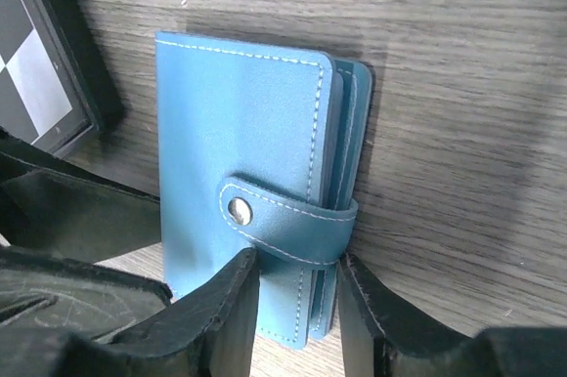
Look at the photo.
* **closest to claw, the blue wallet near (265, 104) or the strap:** The strap.
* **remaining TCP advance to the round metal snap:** 8 mm.
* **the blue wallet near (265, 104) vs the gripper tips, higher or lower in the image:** Higher.
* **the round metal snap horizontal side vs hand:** Left.
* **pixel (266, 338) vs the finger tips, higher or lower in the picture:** Lower.
